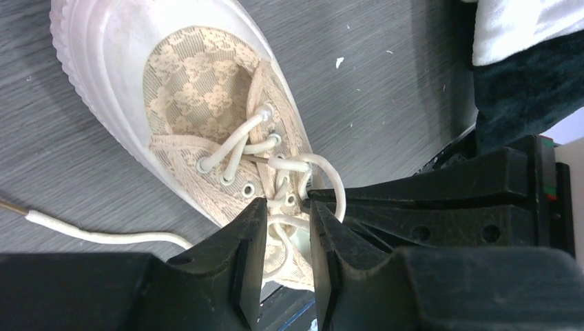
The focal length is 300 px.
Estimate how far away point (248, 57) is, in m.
0.15
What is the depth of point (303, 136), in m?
0.19
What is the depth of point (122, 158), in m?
0.17
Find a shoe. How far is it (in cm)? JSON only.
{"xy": [171, 67], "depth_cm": 12.9}
